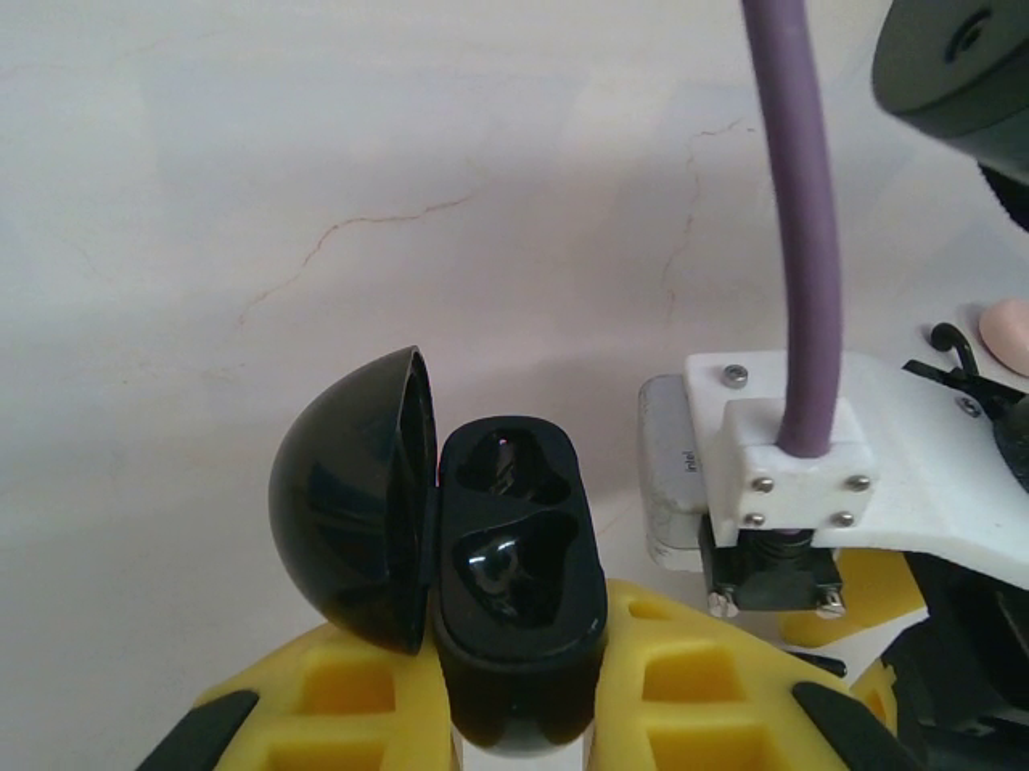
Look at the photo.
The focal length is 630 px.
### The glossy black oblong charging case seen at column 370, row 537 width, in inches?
about 1.7 in

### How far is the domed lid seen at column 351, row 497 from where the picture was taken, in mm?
about 65 mm

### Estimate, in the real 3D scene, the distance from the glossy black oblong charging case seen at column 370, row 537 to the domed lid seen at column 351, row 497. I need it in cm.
about 0.5 cm

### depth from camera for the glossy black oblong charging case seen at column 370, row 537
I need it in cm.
about 6.3 cm

